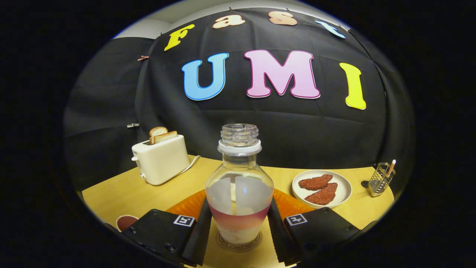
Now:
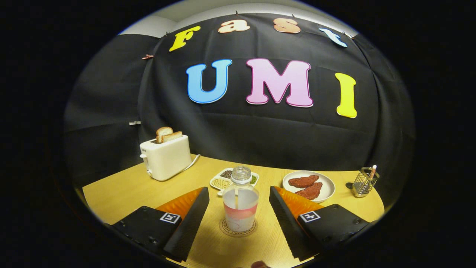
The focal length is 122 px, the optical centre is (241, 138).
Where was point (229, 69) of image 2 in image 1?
[226, 62]
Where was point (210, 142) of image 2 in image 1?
[210, 142]
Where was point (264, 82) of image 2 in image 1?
[265, 74]
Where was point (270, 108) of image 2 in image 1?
[273, 101]
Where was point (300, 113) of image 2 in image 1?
[307, 105]
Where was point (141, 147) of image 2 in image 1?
[133, 150]
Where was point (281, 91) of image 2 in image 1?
[284, 82]
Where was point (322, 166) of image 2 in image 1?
[333, 164]
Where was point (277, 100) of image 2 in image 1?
[281, 92]
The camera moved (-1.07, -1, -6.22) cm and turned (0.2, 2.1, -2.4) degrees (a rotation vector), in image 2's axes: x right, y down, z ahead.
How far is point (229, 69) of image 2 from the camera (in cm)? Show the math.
Match in image 1: (226, 62)
Lens distortion: too large to triangulate
Depth: about 57.8 cm
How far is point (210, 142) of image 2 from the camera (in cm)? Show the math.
Match in image 1: (210, 142)
Lens distortion: small
With the camera's turn undone = (210, 142) rotated by (-0.2, -2.1, 2.4) degrees = (205, 141)
Disparity in x = 205 - 210 = -5 px, too small to triangulate
Depth: about 70.1 cm
